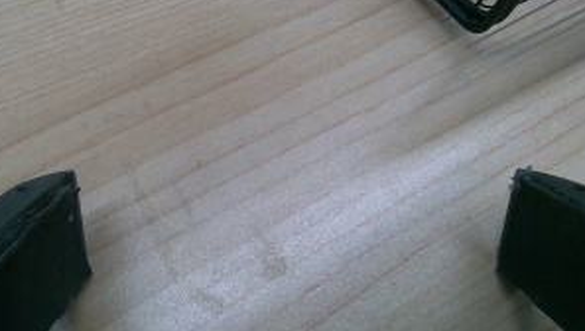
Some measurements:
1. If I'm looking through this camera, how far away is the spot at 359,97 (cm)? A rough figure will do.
12
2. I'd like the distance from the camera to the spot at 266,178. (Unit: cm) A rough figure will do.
11
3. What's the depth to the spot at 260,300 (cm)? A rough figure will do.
9
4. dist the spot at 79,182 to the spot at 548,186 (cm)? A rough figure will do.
10
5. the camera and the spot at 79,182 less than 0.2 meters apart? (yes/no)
Yes.
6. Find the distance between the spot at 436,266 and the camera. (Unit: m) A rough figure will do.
0.10
